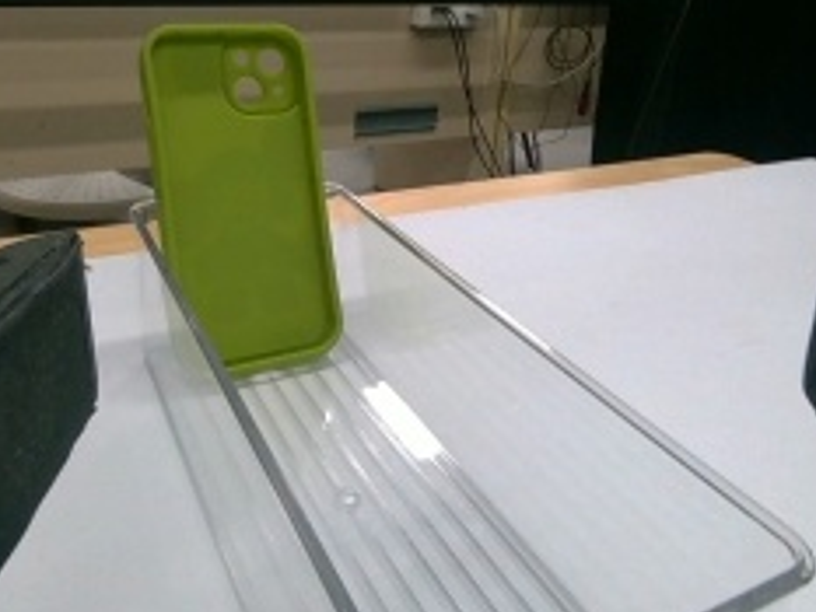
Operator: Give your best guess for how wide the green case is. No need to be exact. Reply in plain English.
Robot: roughly 3 inches
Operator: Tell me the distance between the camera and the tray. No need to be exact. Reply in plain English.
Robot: Its depth is about 11 inches.
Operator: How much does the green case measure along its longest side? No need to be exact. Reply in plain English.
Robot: I'd put the green case at 6 inches.
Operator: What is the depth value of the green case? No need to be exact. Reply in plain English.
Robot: Maybe 13 inches.
